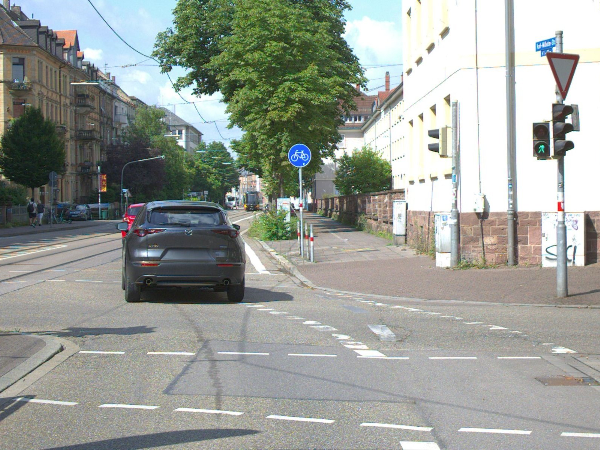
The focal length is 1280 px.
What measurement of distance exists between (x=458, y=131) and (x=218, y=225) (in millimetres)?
10320

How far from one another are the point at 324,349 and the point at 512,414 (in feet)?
14.0

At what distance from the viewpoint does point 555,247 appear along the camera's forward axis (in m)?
24.1

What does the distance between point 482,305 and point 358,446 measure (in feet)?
38.9

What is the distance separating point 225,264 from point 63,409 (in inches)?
347

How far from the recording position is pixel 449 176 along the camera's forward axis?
29023mm

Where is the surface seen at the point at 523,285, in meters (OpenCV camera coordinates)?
(3.85, 1.03, 22.11)

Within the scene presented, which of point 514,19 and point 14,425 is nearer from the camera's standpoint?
point 14,425

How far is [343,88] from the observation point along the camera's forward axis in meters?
60.4

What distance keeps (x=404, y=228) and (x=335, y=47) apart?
21.0 m

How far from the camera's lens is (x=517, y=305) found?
64.9ft

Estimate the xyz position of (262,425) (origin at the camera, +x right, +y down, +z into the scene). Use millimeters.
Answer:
(-263, 1401, 9028)

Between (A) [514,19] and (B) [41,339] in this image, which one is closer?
(B) [41,339]

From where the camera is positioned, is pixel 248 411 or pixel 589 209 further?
pixel 589 209

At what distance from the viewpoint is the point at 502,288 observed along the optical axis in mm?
21769

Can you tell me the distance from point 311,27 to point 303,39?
601 millimetres

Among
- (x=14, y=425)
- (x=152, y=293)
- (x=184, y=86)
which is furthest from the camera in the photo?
(x=184, y=86)

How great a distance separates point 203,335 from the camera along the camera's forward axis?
14.4 metres

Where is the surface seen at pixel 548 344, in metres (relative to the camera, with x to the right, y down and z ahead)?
(2.71, 1.29, 14.04)

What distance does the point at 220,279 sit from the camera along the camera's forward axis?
1835cm

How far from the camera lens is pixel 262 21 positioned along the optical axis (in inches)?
2107

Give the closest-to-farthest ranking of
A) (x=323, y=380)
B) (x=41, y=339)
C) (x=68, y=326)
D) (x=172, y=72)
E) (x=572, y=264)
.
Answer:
(x=323, y=380)
(x=41, y=339)
(x=68, y=326)
(x=572, y=264)
(x=172, y=72)

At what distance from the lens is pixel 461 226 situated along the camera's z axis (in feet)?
83.7
